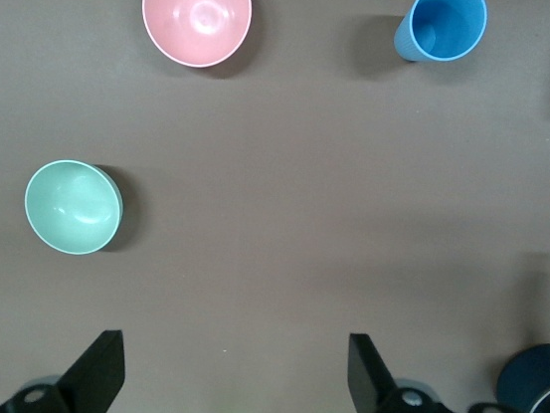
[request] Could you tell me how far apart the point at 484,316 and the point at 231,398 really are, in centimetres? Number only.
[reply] 43.3
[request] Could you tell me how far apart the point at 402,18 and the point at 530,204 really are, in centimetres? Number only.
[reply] 32.5
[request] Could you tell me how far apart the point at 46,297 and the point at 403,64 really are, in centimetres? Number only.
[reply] 65.4
